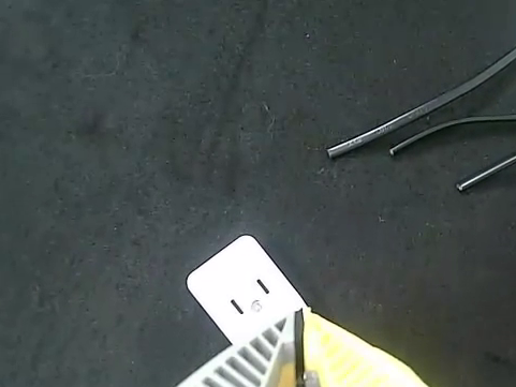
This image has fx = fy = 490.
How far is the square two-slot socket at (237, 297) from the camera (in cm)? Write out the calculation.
Real size ~ 3.2 cm
Edge pixels: (211, 318), (277, 266)
Size in pixels = sqrt((277 - 211)**2 + (318 - 266)**2) = 84 px
Distance = focal length * real size / size in pixels = 490 * 3.2 / 84 = 18.7 cm
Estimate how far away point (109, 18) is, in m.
0.225
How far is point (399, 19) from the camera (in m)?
0.246
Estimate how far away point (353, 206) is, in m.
0.212
